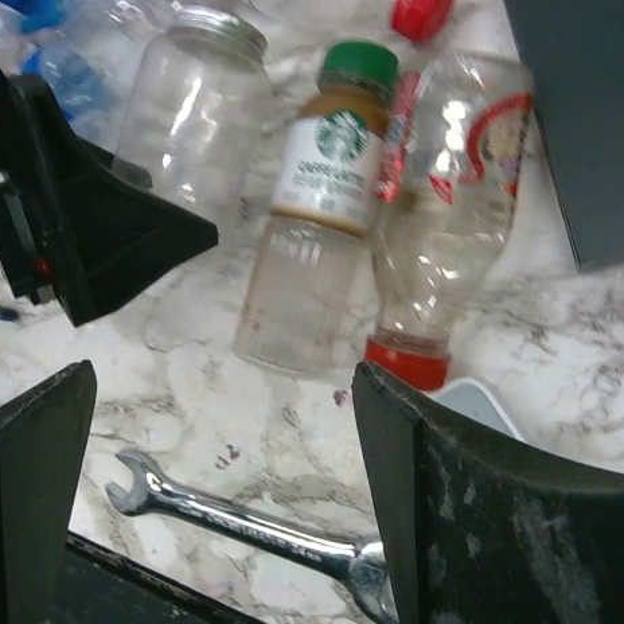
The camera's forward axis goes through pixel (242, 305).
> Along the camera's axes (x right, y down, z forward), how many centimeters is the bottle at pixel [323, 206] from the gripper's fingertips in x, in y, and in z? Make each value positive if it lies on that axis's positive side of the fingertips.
[4.5, -6.7, 10.5]
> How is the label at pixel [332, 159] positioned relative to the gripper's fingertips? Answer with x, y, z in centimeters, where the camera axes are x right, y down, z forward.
[4.9, -8.9, 10.4]
